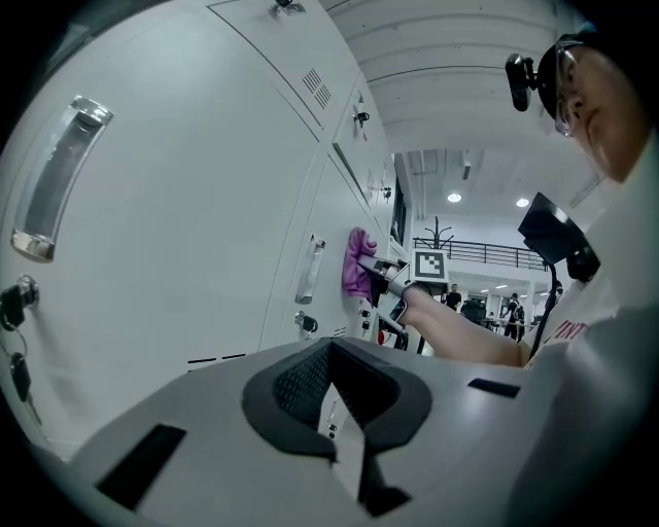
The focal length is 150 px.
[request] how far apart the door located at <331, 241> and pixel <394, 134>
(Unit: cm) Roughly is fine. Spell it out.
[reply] One hundred seventy-one centimetres
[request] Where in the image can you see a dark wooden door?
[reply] Not in this picture
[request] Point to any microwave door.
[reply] Not visible
